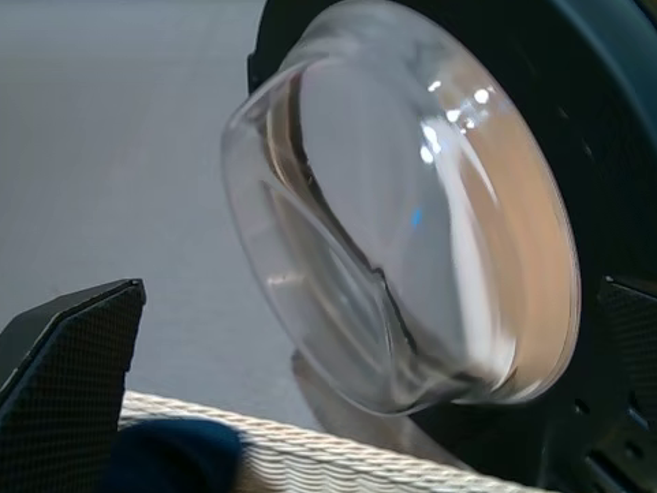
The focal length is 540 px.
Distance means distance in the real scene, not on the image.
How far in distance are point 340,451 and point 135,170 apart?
0.93 m

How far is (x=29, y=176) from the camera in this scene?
1096 mm

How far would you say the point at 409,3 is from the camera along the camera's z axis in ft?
0.89

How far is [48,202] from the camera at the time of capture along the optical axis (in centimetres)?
104.4

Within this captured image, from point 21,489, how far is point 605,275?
9.43 inches

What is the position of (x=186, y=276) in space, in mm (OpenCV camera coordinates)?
(-243, 51, 913)

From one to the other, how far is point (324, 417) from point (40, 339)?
70.2cm

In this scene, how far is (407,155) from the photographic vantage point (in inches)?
11.13

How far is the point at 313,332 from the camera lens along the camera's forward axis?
43.5 centimetres

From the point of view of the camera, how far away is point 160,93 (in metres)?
1.31

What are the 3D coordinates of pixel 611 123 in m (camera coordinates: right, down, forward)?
(0.111, -0.048, 0.208)

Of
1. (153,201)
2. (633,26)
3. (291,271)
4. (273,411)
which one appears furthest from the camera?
(153,201)

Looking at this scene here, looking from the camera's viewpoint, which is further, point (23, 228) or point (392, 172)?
point (23, 228)

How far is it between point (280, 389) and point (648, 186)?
636mm

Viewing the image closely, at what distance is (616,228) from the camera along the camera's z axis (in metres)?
0.23

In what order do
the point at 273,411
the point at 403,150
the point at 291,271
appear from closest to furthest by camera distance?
the point at 403,150, the point at 291,271, the point at 273,411

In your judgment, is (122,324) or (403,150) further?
(403,150)

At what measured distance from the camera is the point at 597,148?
0.713ft

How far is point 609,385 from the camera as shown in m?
0.27

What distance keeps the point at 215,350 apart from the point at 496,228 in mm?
628

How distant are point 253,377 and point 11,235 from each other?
56.2 cm

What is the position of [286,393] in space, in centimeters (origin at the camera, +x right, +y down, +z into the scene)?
(-6.1, 21.1, 76.5)
